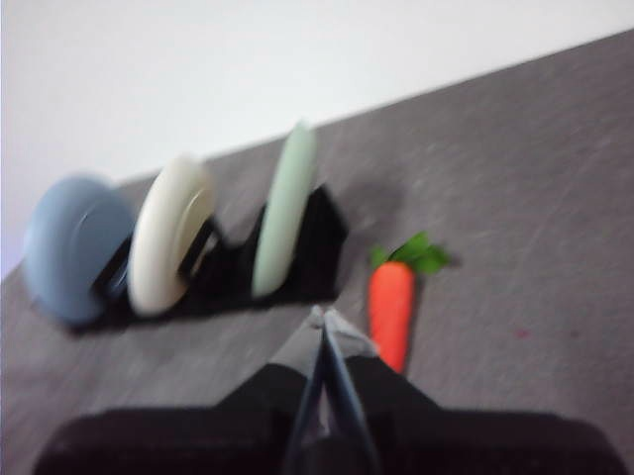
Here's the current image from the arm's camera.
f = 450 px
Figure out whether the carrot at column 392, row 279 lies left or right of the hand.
I'd say right.

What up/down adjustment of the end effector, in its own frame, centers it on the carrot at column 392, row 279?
The gripper should go 117 mm down.

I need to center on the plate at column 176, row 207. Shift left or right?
Looks like left.

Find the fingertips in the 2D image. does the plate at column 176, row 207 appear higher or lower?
In the 2D image, the plate at column 176, row 207 appears higher than the fingertips.

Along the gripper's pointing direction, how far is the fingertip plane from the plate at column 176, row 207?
Estimated 323 mm.

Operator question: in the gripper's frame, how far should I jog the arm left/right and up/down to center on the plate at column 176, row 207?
Shift 151 mm left and 66 mm down.

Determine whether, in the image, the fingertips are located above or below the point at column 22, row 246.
The fingertips appear below the point at column 22, row 246 in the image.

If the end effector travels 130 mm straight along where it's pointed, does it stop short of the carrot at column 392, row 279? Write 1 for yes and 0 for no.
1

